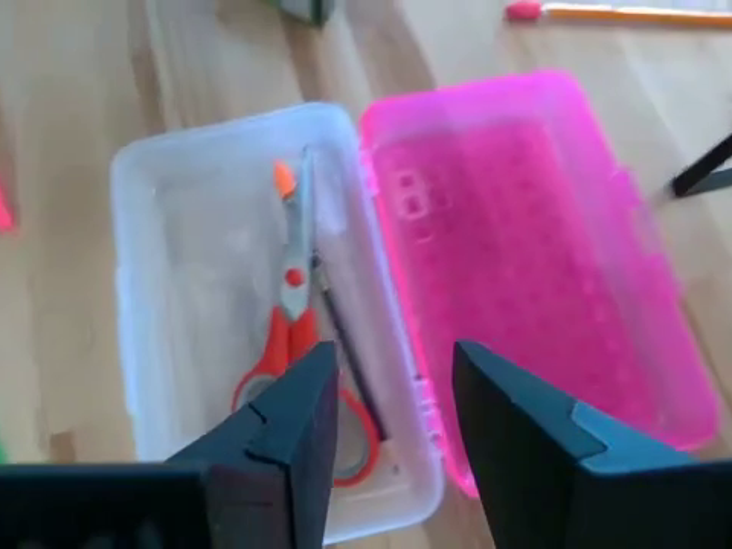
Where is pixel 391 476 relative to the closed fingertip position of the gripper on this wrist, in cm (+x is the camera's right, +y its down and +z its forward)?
(0.4, 7.8, 12.9)

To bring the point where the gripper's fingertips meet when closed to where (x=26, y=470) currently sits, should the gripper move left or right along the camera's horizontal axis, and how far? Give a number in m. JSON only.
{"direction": "left", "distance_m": 0.033}

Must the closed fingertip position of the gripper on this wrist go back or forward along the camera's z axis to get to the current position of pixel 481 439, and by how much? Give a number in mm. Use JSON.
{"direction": "back", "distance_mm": 21}

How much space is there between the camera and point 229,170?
0.293 m

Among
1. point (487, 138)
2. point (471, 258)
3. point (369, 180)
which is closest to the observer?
point (369, 180)

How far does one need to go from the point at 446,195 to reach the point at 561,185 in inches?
2.78

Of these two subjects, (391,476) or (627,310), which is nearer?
(391,476)

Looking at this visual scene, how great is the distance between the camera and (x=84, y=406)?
255mm

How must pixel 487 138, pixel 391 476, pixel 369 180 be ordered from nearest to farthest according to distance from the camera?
1. pixel 391 476
2. pixel 369 180
3. pixel 487 138

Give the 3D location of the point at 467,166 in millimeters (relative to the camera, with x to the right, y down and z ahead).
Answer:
(61, -65, 302)

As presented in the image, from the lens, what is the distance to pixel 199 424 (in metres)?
0.253

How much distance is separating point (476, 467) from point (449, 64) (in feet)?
0.976

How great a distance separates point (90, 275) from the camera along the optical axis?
27.7cm

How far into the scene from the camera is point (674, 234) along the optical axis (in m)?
0.298

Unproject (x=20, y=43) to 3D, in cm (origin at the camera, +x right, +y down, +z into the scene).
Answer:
(-23.2, -15.5, 32.4)

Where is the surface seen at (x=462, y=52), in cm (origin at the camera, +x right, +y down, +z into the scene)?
(6.5, -14.9, 33.3)

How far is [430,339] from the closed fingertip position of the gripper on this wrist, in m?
0.162

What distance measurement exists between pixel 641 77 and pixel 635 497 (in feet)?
1.175

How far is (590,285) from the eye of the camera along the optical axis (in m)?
0.282

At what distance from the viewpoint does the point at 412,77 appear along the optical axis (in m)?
0.326

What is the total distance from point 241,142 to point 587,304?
0.704ft

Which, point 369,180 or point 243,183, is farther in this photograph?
point 243,183

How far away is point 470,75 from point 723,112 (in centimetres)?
16.6

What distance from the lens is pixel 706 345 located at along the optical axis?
27.7cm

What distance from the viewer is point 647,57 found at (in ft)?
1.106

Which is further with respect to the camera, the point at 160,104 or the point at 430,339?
the point at 160,104

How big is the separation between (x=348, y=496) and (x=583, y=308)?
0.530ft
